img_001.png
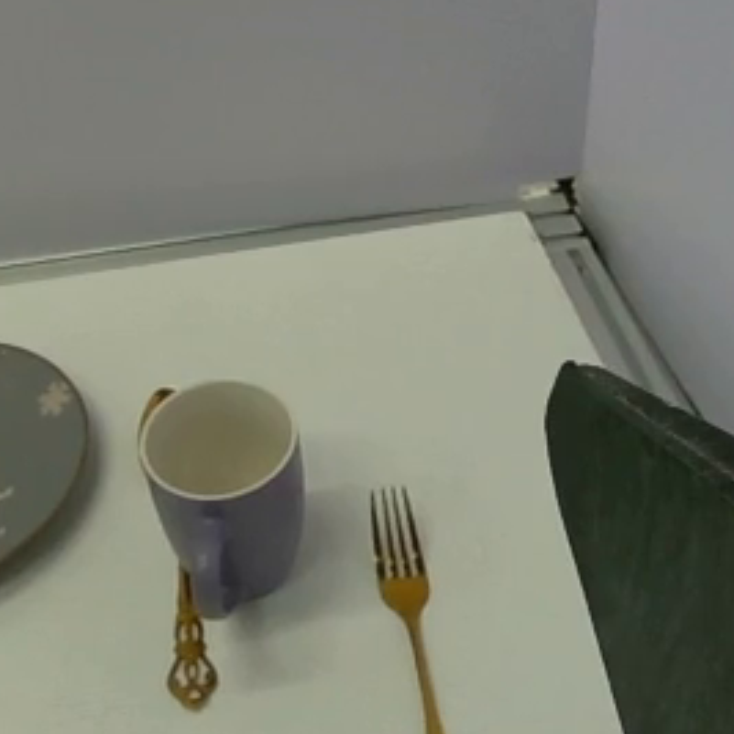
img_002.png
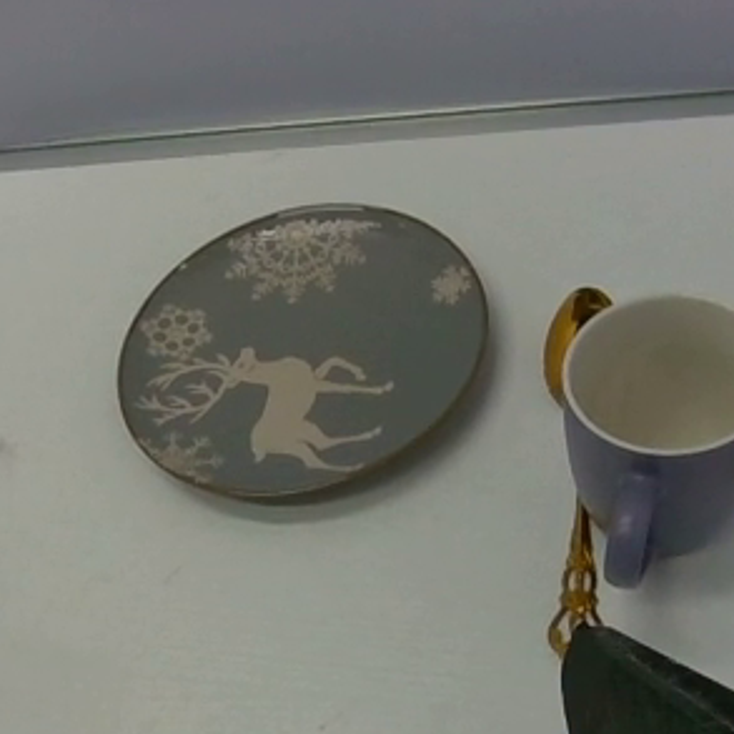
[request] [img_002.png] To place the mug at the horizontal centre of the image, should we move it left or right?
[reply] Left.
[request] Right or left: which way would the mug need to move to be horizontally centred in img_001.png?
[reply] Right.
